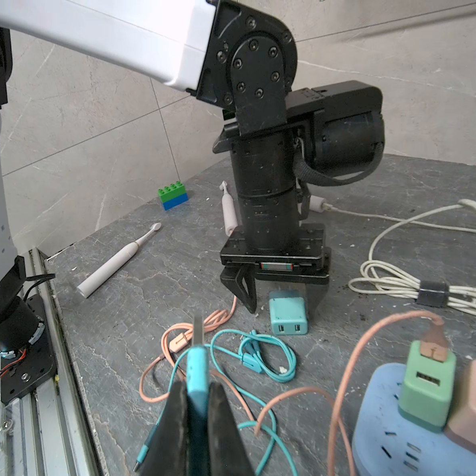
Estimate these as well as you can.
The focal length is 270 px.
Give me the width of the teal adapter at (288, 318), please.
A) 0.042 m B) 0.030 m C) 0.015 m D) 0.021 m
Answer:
A
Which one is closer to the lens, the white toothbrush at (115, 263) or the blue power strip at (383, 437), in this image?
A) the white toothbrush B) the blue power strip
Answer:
B
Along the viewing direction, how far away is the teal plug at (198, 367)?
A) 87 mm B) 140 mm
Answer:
A
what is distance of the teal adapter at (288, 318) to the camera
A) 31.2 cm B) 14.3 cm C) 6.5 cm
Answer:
A
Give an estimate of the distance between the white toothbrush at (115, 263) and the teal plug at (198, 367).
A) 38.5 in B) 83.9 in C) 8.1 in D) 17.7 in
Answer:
D
